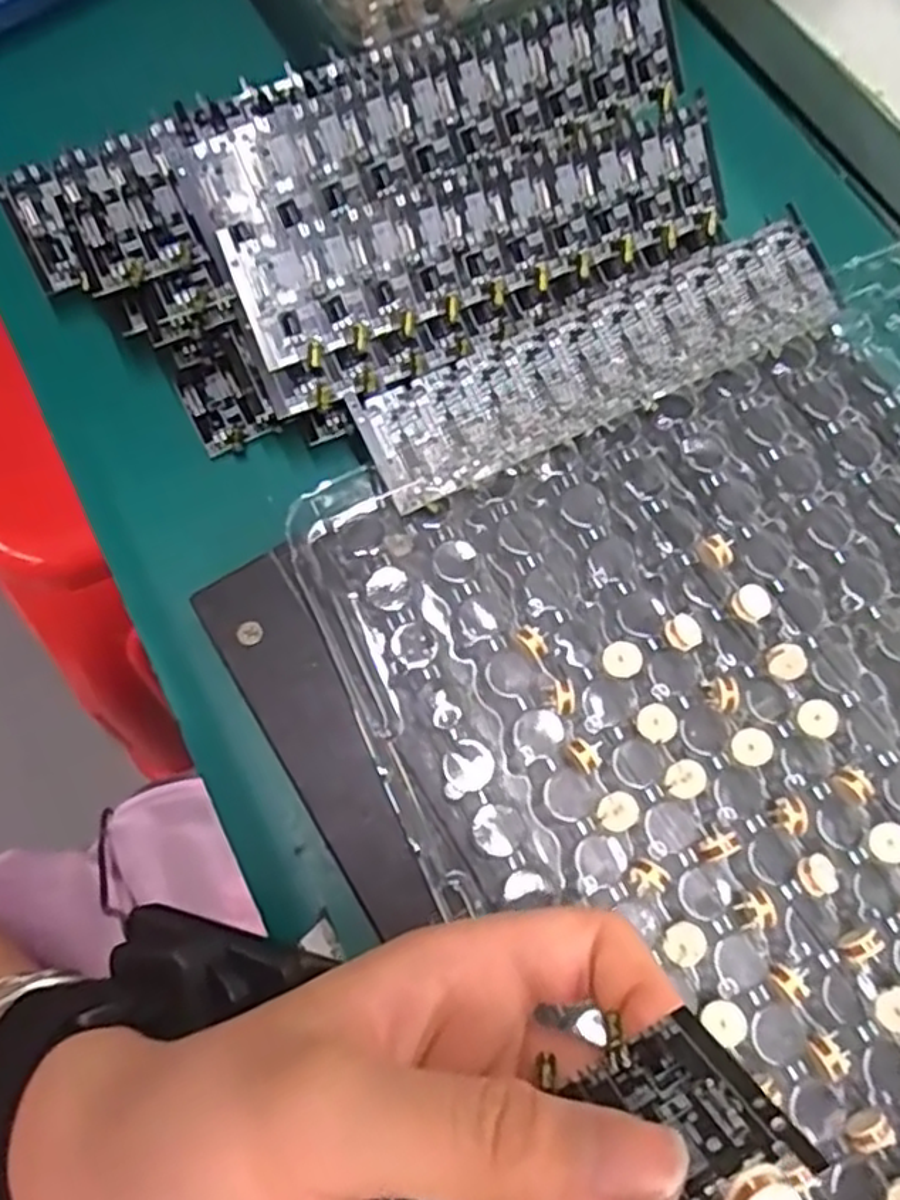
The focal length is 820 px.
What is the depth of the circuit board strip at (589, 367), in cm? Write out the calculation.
Edge pixels: (374, 459), (820, 266)
Physical size ≈ 15.6 cm
Size in pixels = √((820 - 374)² + (459 - 266)²) = 486 px
Distance = focal length · physical size / size in pixels = 820 · 15.6 / 486 = 26.3 cm
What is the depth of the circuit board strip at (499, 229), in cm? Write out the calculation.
Edge pixels: (226, 262), (704, 109)
Physical size ≈ 16.1 cm
Size in pixels = √((704 - 226)² + (262 - 109)²) = 502 px
Distance = focal length · physical size / size in pixels = 820 · 16.1 / 502 = 26.3 cm
